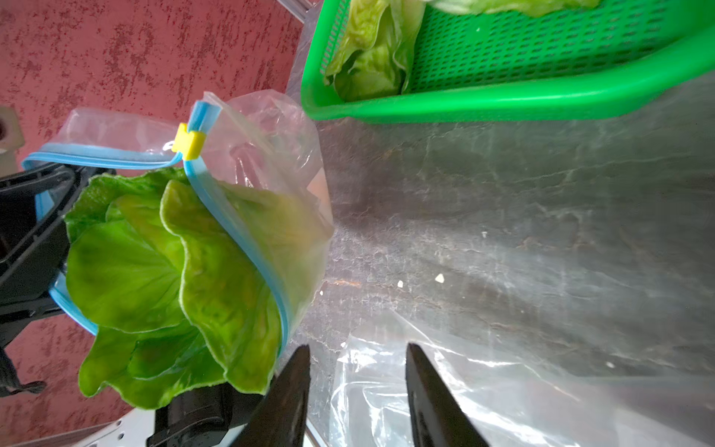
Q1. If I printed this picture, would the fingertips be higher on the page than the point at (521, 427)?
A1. yes

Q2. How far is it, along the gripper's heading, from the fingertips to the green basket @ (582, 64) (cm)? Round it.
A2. 17

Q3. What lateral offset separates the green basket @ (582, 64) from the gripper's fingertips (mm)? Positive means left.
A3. -186

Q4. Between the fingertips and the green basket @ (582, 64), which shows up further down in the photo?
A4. the fingertips

